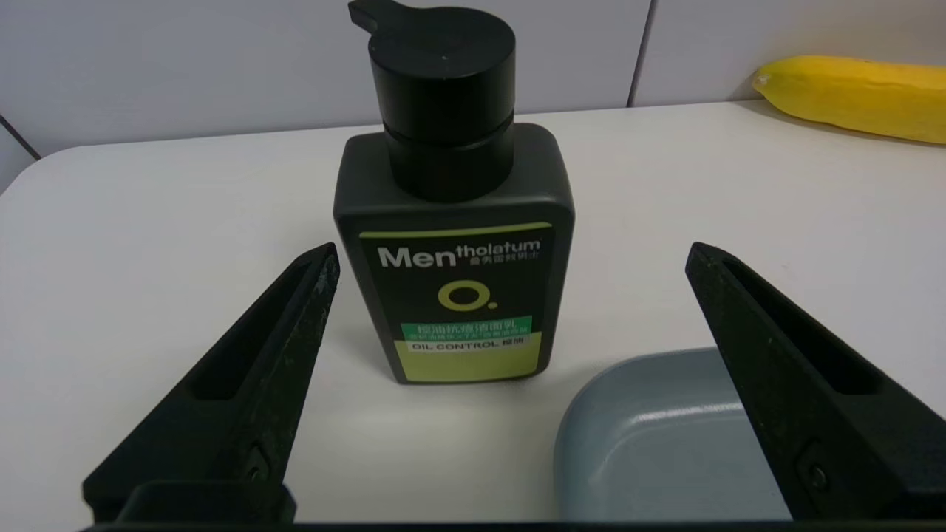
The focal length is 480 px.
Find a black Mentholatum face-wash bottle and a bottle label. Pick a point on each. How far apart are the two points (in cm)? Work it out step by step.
Black Mentholatum face-wash bottle: pixel (454, 209), depth ≈ 11.9 cm
Bottle label: pixel (461, 278), depth ≈ 13.7 cm
Gap in the image plane ≈ 1.7 cm
Depth gap = 13.7 - 11.9 = 1.8 cm
Distance = √(gap in the image plane² + depth gap²) = √(1.7² + 1.8²) = 2.5 cm
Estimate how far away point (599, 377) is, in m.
0.17
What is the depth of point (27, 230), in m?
0.27
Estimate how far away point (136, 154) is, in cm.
31.3
